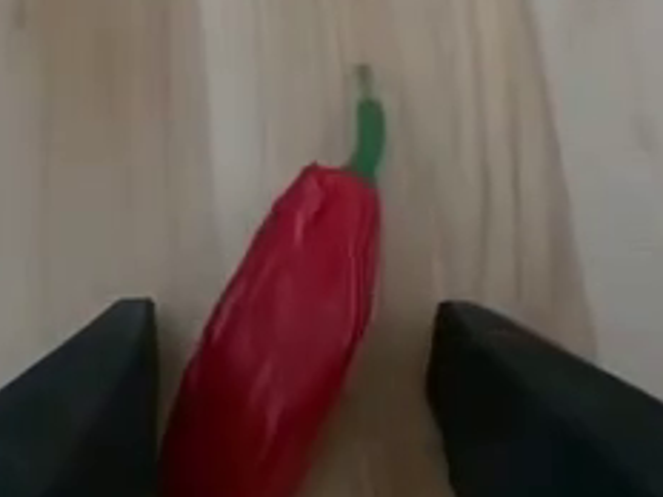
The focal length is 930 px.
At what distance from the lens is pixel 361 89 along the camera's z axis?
120mm

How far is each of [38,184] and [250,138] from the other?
2.8cm

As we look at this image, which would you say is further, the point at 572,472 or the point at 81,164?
the point at 81,164

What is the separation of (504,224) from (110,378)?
2.19 inches

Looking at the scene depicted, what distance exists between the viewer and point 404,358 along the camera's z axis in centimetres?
11.3

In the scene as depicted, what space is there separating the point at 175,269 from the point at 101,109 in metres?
0.023

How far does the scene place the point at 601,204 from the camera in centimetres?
11.9

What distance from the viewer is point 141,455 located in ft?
0.295

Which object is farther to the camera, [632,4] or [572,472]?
[632,4]

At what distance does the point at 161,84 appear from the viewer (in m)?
0.118

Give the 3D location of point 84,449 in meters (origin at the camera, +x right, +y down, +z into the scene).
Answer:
(-0.019, 0.015, 0.070)

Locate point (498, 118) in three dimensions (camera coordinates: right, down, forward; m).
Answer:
(0.021, -0.017, 0.120)

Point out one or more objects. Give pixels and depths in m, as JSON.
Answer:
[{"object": "red chili", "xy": [275, 349], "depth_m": 0.100}]

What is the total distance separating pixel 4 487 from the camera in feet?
0.207

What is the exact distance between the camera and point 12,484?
0.208 feet

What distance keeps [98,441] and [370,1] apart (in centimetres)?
7.3

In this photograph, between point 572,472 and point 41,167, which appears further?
point 41,167

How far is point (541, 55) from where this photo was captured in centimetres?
12.3
